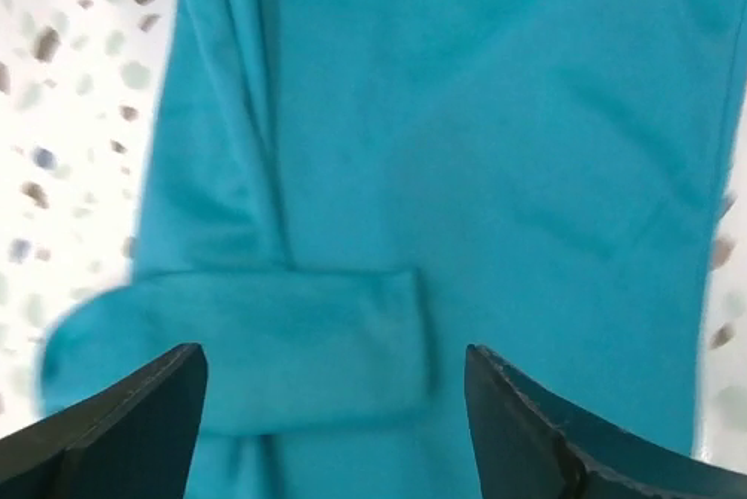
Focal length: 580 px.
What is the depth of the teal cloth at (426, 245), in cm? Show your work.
Real span ≈ 28.3 cm
Edges: (143, 197), (703, 293)
Apparent span = sqrt((703 - 143)^2 + (293 - 197)^2) = 568 px
Distance from the camera = focal length * real span / apparent span = 580 * 28.3 / 568 = 28.9 cm
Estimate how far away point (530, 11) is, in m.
0.274
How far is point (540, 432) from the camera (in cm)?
8.9
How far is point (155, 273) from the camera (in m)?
0.316
